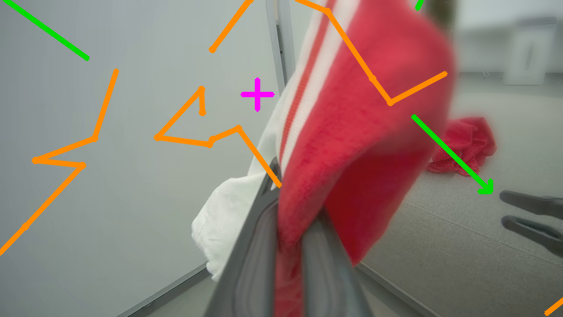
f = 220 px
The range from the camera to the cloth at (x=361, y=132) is 2.5 inches.
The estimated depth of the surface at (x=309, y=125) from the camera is 2.8 inches.
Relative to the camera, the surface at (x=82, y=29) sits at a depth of 15.4 inches.
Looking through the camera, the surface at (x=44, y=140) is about 15.5 inches away.
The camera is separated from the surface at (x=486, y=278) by 13.2 inches.
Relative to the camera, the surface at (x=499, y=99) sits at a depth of 33.6 inches.
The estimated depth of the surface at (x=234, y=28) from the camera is 22.5 inches.
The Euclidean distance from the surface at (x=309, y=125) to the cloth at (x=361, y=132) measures 0.6 inches.
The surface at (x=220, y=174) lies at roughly 25.5 inches from the camera.
